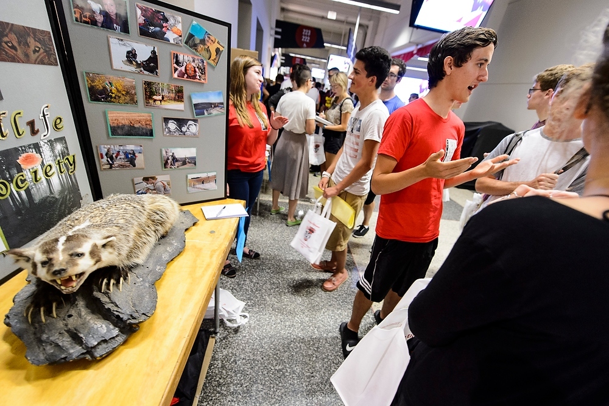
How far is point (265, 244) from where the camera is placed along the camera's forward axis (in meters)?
2.61

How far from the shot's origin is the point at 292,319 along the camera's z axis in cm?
178

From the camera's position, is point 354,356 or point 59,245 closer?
point 59,245

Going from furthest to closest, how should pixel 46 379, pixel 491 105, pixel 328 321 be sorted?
pixel 491 105 → pixel 328 321 → pixel 46 379

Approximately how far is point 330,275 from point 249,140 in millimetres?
1360

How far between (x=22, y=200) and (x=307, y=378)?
58.1 inches

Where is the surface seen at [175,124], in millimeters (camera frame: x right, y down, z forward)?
(-578, -354, 1140)

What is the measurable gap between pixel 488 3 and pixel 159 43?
4.98m

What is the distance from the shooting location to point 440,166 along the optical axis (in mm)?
976

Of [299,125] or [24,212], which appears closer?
[24,212]

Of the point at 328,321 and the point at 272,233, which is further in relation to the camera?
the point at 272,233

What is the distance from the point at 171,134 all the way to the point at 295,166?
1.80m

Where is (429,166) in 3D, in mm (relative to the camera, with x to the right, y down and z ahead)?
(489, -144, 992)

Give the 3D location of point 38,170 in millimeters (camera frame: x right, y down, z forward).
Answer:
(-815, -100, 777)

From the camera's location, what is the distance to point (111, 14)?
0.89 meters

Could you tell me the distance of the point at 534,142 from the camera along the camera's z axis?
1.31 meters

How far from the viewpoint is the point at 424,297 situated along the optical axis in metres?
0.58

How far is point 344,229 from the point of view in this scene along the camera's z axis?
1921 millimetres

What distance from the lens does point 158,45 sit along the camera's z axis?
0.99m

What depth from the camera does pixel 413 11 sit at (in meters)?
4.85

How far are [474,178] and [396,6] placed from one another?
696cm

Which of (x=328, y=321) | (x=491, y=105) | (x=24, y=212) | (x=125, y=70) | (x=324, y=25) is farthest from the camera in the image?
(x=324, y=25)

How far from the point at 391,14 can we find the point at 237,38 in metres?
7.11
